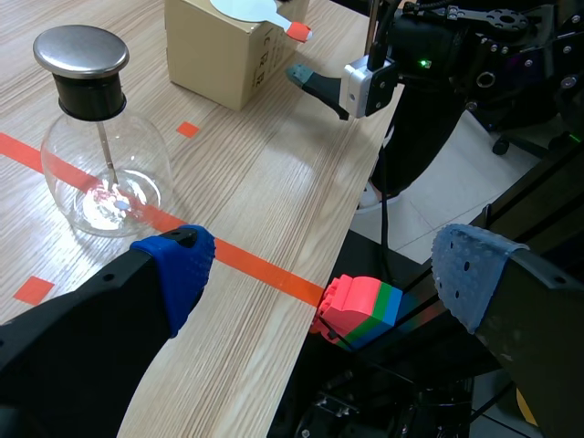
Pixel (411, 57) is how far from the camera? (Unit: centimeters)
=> 32.9 centimeters
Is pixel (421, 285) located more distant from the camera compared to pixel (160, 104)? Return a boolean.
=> False
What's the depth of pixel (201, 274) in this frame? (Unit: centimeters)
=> 11.7 centimeters
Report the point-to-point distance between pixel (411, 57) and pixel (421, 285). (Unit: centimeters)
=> 21.0 centimeters
